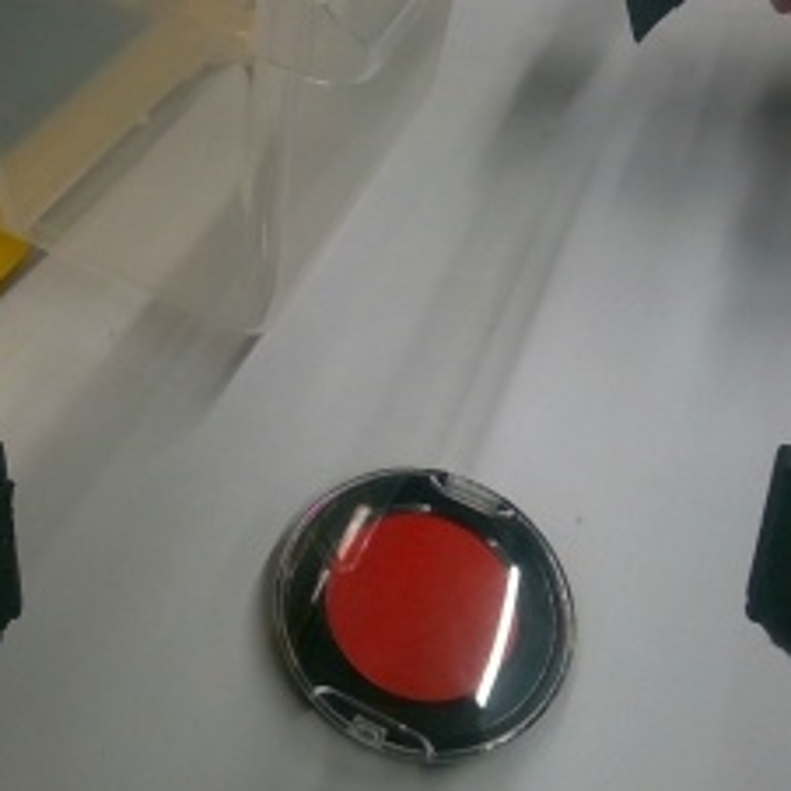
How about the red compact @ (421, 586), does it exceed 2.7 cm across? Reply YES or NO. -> YES
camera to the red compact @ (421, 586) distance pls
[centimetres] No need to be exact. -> approximately 16 cm
